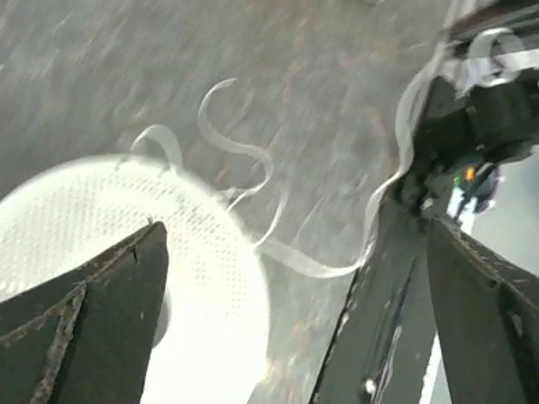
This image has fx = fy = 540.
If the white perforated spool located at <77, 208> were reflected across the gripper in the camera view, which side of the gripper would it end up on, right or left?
right
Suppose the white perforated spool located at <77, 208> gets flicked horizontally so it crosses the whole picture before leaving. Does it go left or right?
right
